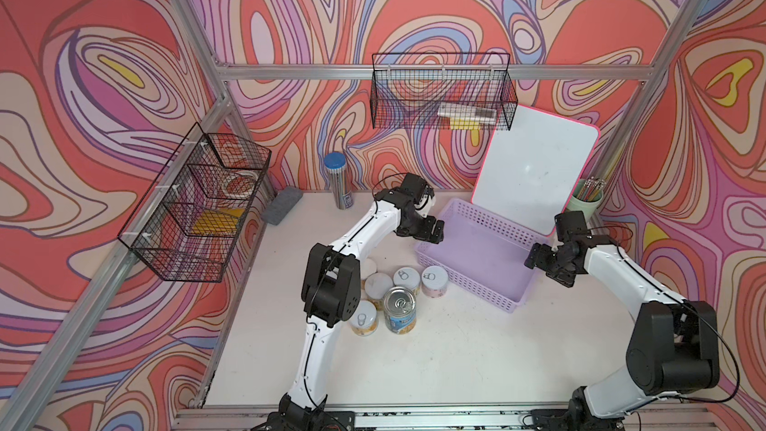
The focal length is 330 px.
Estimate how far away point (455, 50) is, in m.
0.898
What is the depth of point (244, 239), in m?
1.087
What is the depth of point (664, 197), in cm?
89.1
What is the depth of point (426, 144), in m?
1.123
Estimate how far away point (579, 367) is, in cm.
83.8
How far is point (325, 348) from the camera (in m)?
0.612
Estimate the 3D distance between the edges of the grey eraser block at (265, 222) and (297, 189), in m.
0.158
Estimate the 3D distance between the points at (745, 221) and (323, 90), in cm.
105.4
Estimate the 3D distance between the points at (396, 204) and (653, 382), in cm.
51.9
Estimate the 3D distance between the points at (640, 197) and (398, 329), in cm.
80.6
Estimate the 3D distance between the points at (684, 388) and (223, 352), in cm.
97.9
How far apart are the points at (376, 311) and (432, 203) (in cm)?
32.9
